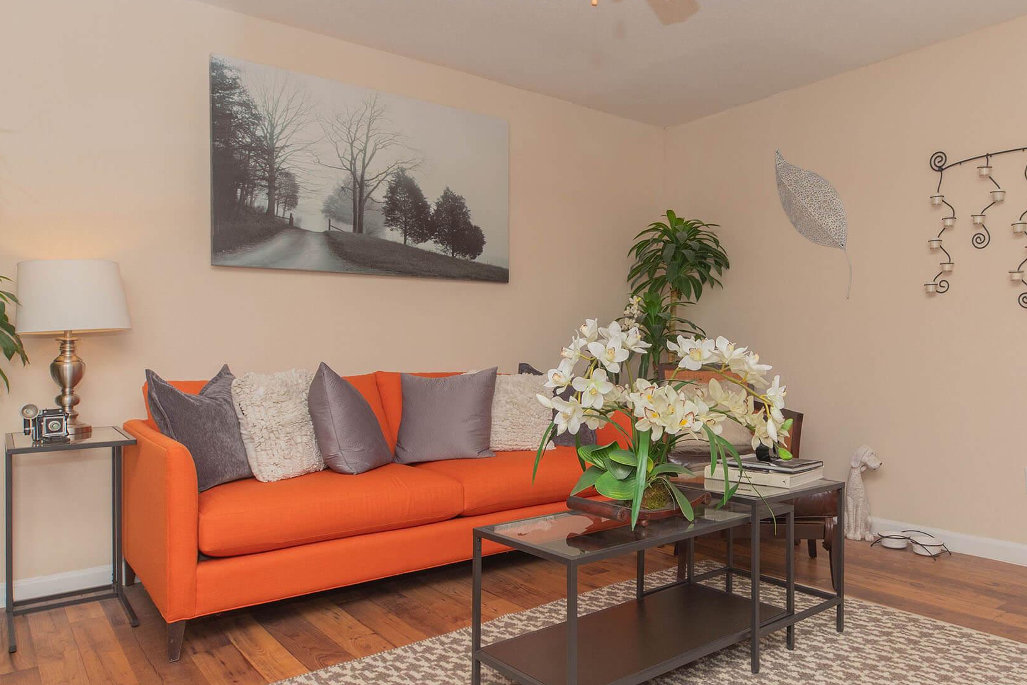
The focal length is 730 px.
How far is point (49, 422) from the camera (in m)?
2.67
